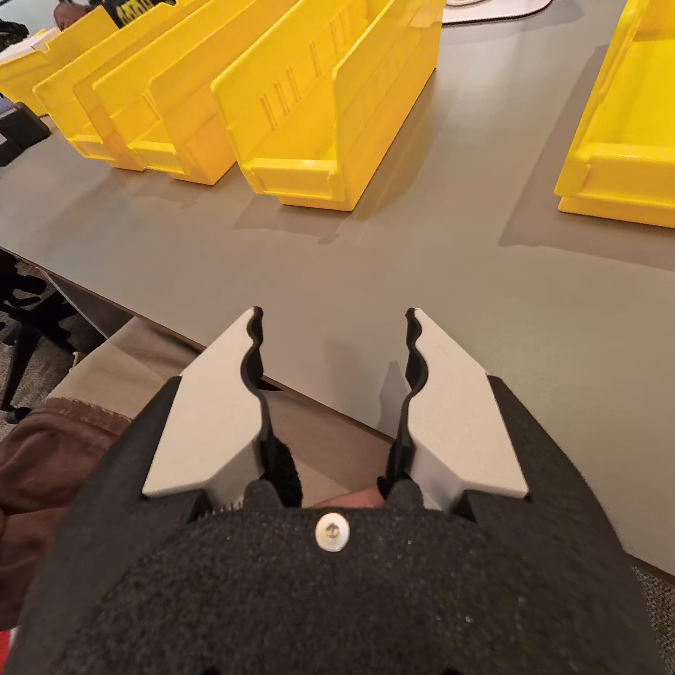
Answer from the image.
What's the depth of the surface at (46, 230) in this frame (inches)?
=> It's 15.4 in away.
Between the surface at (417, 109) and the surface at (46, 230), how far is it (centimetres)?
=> About 50.8 cm apart.
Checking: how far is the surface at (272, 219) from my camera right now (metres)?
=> 0.283 m or so.
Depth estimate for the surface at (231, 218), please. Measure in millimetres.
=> Looks like 301 mm.
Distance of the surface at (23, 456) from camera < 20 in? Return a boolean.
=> true
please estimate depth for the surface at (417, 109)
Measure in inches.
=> Around 12.4 in.
